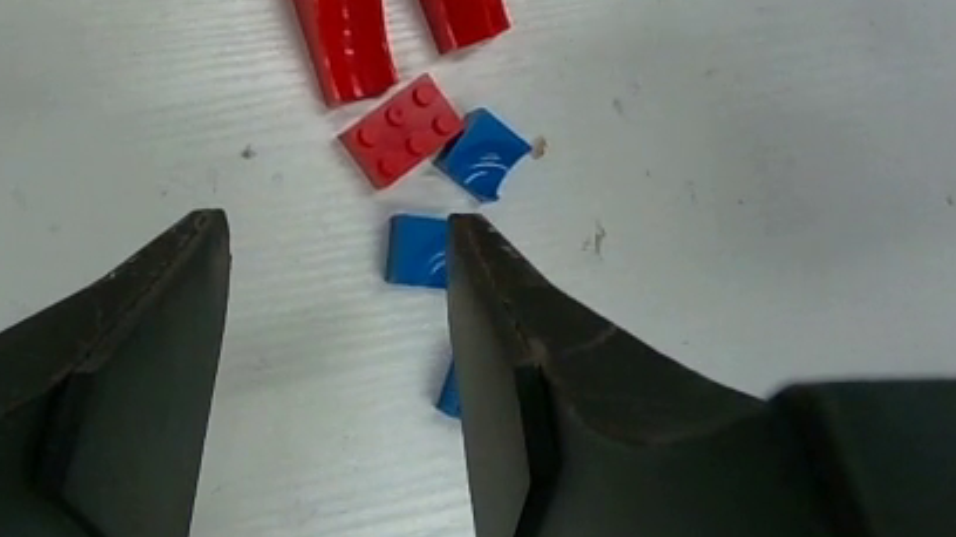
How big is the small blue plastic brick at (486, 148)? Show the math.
Physical size ≈ 1.7 cm
Endpoints: (461, 185), (503, 125)
Size in the image = √((503 - 461)² + (185 - 125)²) = 73 px
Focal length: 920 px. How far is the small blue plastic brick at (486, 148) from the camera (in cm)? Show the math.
Depth = focal length · physical size / size in the image = 920 · 1.7 / 73 = 21.4 cm
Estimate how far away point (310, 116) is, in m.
0.211
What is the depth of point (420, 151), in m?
0.205
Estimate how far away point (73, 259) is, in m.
0.195
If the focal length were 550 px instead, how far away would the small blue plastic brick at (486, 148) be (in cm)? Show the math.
Depth = focal length · physical size / size in the image = 550 · 1.7 / 73 = 12.8 cm
